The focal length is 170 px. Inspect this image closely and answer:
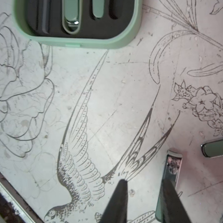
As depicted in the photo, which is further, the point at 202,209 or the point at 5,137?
the point at 5,137

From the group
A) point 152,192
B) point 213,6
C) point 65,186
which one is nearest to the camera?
point 213,6

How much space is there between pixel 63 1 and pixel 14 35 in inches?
2.45

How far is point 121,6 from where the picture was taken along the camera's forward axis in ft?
0.44

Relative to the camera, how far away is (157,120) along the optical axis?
139mm

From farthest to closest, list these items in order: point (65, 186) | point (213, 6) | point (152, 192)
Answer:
point (65, 186), point (152, 192), point (213, 6)

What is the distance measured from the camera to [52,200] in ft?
0.58

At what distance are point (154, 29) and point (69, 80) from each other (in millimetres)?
87

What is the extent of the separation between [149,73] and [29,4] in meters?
0.12

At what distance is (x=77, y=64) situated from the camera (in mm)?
158

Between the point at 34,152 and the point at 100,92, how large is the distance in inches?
3.26

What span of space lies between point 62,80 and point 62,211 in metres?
0.11

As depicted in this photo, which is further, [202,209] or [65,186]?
[65,186]

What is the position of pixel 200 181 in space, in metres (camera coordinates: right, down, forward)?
(0.073, 0.053, 0.132)

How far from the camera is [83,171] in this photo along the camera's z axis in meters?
0.17

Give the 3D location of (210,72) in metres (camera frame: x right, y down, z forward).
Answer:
(0.080, -0.030, 0.121)

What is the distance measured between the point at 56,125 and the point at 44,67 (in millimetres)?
51

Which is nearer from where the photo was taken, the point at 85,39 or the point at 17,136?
the point at 85,39

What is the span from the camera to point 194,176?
0.13m

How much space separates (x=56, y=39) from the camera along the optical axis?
0.14 metres

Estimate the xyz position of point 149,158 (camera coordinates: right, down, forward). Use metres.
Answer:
(0.033, 0.037, 0.145)

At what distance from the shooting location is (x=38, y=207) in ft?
0.60

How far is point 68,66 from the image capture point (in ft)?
0.53
